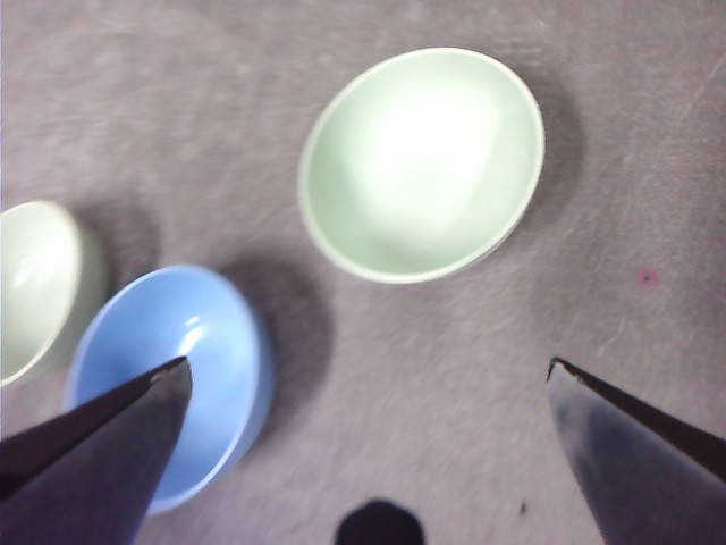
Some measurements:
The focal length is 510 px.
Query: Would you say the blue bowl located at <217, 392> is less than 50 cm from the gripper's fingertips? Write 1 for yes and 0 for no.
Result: 1
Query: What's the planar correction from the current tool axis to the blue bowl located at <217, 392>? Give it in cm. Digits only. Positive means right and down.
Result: -10.4, 13.0
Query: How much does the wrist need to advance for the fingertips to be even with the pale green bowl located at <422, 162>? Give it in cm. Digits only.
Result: 22.0
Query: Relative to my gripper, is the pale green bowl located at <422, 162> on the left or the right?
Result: right
